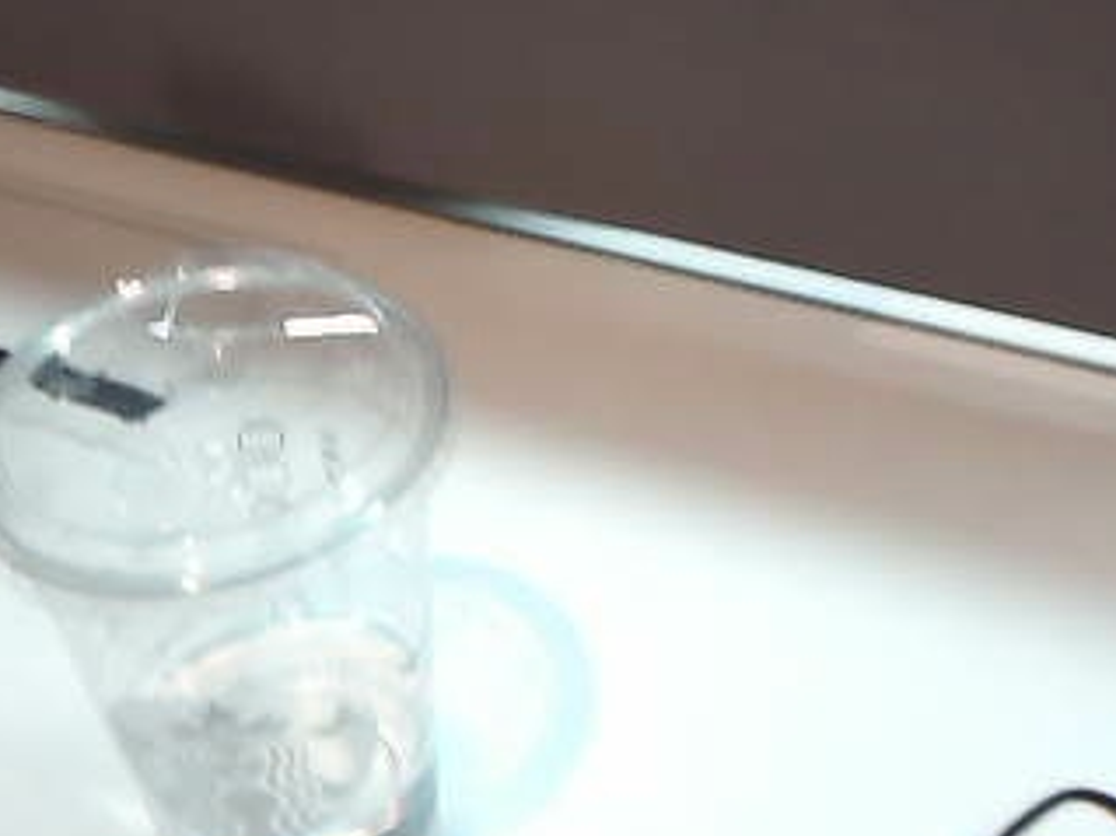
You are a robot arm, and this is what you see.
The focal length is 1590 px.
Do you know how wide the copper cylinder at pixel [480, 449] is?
I don't see a copper cylinder.
